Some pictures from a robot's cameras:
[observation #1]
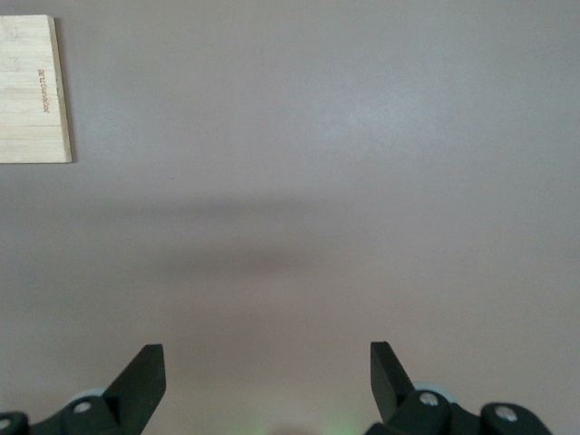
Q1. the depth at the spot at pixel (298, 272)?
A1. 0.634 metres

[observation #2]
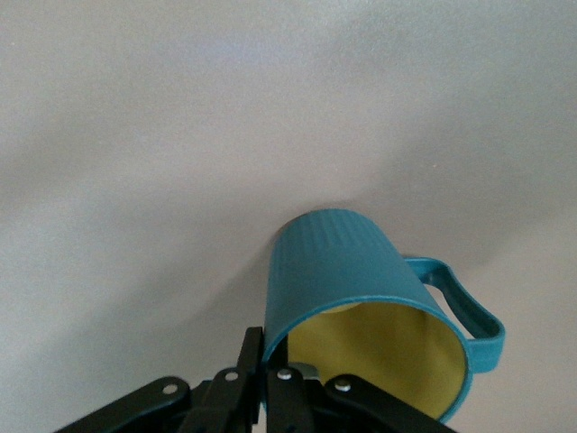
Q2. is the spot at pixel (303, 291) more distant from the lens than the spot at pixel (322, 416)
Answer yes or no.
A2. yes

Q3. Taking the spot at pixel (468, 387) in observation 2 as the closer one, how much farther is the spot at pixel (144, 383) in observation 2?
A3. 0.118 metres

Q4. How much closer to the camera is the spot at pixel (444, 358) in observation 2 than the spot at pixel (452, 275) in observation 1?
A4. 0.467 metres

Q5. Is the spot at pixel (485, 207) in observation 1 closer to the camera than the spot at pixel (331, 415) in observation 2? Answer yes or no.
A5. no

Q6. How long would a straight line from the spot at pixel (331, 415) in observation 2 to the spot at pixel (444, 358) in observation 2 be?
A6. 0.067 metres

